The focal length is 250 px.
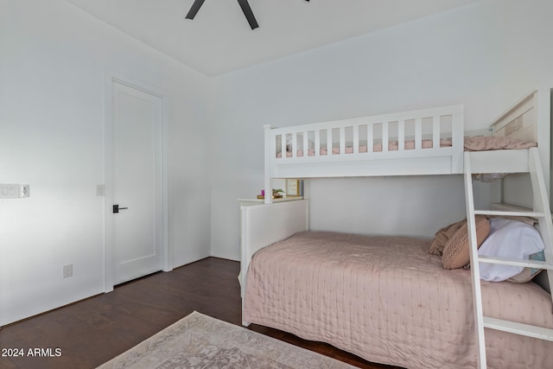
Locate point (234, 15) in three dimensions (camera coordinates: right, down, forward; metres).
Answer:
(-0.41, -1.66, 2.50)

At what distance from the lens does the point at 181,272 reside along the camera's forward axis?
315 centimetres

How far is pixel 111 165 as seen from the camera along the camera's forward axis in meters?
2.65

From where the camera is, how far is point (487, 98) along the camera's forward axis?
2.32m

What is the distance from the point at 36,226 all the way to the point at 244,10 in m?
2.47

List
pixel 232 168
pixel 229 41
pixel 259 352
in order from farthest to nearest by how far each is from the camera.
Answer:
1. pixel 232 168
2. pixel 229 41
3. pixel 259 352

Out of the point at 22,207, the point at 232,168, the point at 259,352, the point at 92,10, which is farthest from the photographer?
the point at 232,168

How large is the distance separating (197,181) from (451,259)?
3.11 metres

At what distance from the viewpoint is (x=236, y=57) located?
10.9 ft

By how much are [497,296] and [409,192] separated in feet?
4.74

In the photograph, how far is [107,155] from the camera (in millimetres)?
2594

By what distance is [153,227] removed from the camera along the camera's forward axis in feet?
10.4

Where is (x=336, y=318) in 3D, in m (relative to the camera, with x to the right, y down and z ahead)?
(0.38, 0.85, 1.61)

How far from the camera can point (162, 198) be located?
3.23 meters

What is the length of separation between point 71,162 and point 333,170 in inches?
92.6

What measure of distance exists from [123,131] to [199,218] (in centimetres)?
149

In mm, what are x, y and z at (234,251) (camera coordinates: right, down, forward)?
(-603, 970, 3660)

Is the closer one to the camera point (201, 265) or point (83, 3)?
point (83, 3)

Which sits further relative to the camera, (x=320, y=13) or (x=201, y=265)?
(x=201, y=265)

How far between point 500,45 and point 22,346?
14.5 ft

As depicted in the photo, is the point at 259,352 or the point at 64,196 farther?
the point at 64,196

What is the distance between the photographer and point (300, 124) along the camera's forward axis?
10.5 ft

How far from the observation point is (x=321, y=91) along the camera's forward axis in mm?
3080
